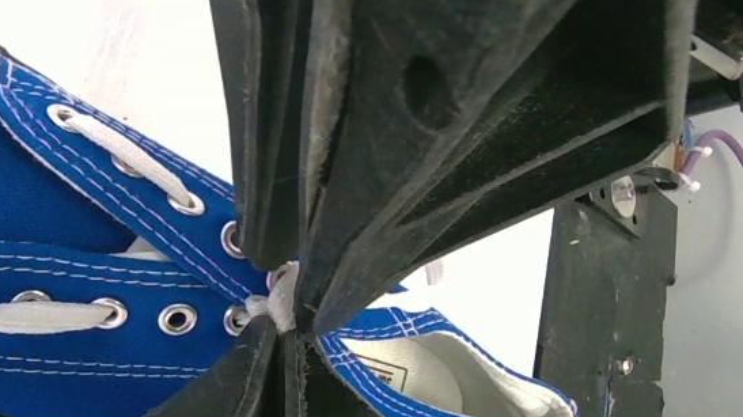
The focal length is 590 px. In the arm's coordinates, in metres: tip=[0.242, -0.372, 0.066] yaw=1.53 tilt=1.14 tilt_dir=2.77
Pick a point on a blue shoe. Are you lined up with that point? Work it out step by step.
Blue shoe: at (50, 292)
Where the gripper would land if lowered straight down: (192, 331)
Error right in the image ≈ -0.052 m
Error up in the image ≈ 0.007 m
Image right, in the arm's axes = (cos(yaw), sin(yaw)) = (cos(1.53), sin(1.53)) = (0.041, 0.999)
Image up, in the arm's axes = (-sin(yaw), cos(yaw)) = (-0.999, 0.041)
Move = error right × image right + error up × image up = -0.052 × (0.041, 0.999) + 0.007 × (-0.999, 0.041) = (-0.009, -0.052) m
Goal = tip + move = (0.242, -0.372) + (-0.009, -0.052) = (0.233, -0.424) m
Distance to move = √((-0.009)² + (-0.052)²) = 0.053 m
Lined up (within 0.02 m)? 0.053 ≥ 0.02, so no
